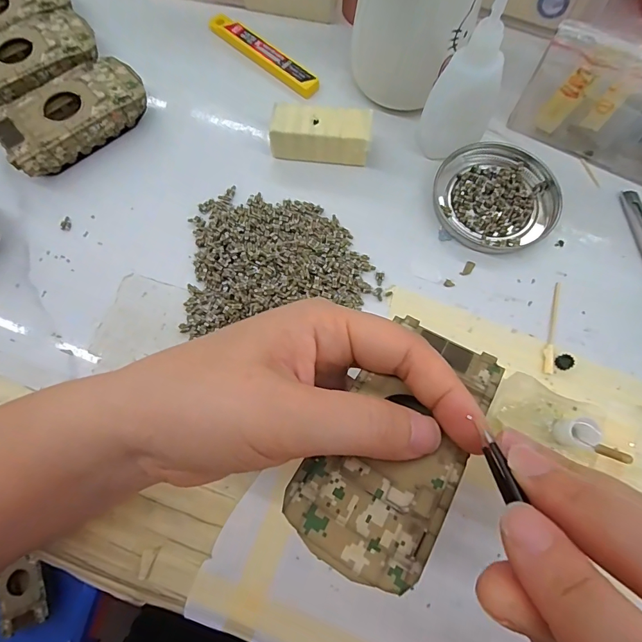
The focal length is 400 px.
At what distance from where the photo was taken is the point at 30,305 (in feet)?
0.810

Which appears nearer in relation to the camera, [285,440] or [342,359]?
[285,440]

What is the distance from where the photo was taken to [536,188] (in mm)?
269

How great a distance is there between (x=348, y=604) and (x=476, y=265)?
203 mm

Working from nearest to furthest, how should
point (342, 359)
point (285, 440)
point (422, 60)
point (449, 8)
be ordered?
point (285, 440) → point (342, 359) → point (449, 8) → point (422, 60)

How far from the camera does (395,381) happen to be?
161mm

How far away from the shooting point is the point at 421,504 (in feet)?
0.441

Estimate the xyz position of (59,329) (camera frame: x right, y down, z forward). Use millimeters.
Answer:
(-159, 5, 243)

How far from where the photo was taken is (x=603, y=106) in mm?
244

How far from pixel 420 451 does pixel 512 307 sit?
5.72 inches

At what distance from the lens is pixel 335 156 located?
26.7 centimetres

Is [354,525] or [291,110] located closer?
[354,525]

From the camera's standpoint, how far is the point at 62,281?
0.252 m

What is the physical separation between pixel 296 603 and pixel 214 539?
5.2 cm

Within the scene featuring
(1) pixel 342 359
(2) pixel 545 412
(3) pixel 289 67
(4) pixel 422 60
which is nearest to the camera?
(1) pixel 342 359

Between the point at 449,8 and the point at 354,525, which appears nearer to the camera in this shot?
the point at 354,525

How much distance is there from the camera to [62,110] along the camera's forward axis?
0.273 m

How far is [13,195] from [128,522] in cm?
22.5

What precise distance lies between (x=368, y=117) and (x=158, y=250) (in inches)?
6.28

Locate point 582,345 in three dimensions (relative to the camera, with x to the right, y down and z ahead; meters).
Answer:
(0.156, 0.014, 0.239)

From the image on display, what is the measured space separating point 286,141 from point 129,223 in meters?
0.115

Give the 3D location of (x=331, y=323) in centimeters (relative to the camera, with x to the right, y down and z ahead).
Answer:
(0.4, 0.1, 15.1)

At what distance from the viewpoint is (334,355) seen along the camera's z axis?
0.504ft
